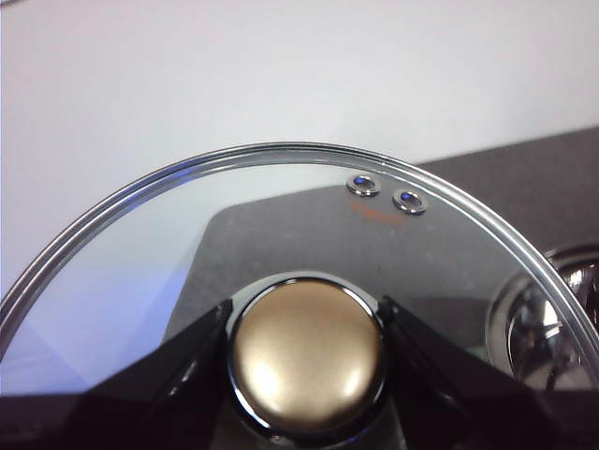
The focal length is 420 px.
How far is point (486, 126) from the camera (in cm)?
79.7
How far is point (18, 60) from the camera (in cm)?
67.8
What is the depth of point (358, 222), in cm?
75.9
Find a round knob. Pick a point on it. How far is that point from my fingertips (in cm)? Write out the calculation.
Where the fingertips would meet: pixel (306, 311), depth ~ 13.3 cm
Round knob: pixel (306, 365), depth ~ 9.7 cm
Forward = object depth - fingertip depth = 9.7 - 13.3 = -3.6 cm
Right of the fingertips ~ 0.0 cm
Down from the fingertips ~ 0.5 cm
Distance = sqrt(forward**2 + right**2 + down**2) = sqrt((-3.6)**2 + 0.0**2 + 0.5**2) = 3.6 cm
